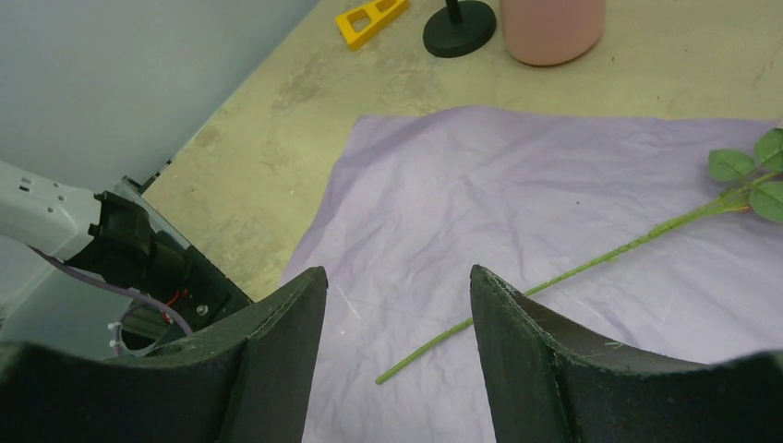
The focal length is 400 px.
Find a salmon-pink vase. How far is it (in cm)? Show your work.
Pixel: (553, 28)
Edges: (502, 32), (602, 32)
Apparent size = 602 - 502 = 100 px
True size ≈ 11.8 cm
Depth = focal length * true size / apparent size = 400 * 11.8 / 100 = 47.2 cm
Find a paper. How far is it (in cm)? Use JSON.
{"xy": [504, 189], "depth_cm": 44.8}
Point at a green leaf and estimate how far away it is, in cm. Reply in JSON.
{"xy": [729, 163], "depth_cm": 34.5}
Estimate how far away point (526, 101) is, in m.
0.497
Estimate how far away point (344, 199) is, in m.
0.509
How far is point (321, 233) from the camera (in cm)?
50.0
